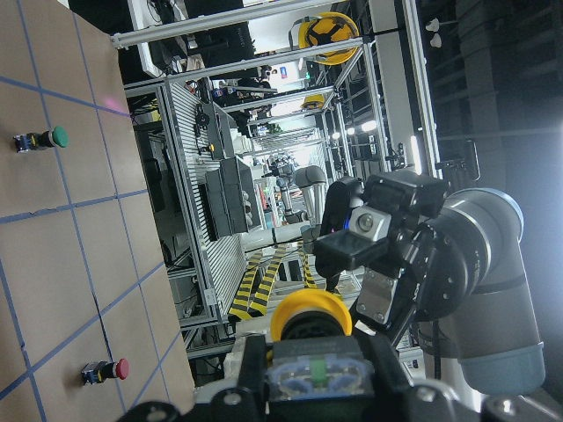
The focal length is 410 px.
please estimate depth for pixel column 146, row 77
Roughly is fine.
77 in.
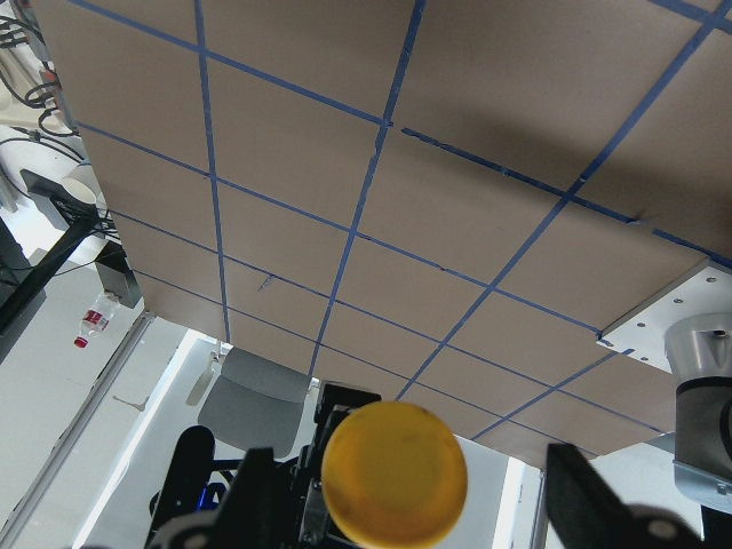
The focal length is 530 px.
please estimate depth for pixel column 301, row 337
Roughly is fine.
50 in.
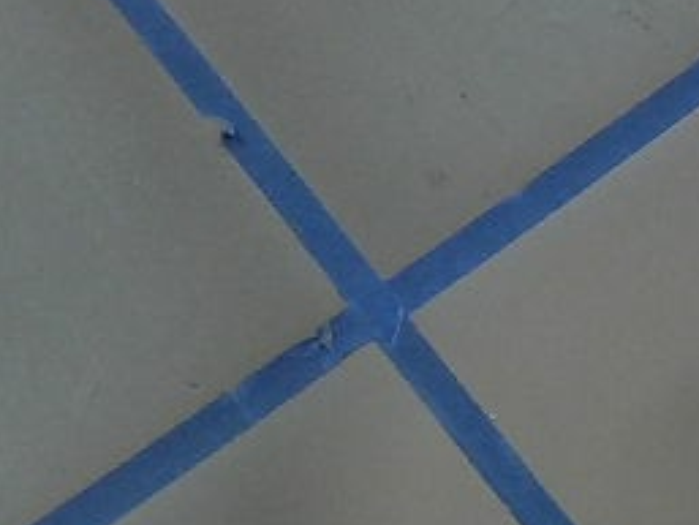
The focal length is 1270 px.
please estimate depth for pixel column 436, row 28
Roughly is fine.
13 in.
